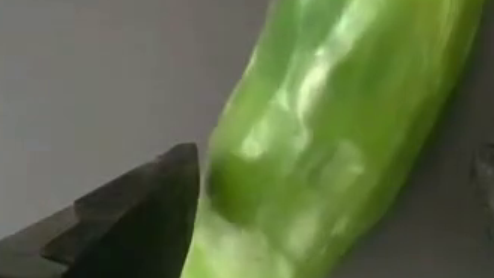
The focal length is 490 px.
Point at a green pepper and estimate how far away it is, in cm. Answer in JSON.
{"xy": [357, 62], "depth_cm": 10.1}
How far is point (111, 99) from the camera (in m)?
0.15
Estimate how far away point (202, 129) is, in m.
0.14
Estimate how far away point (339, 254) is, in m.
0.11
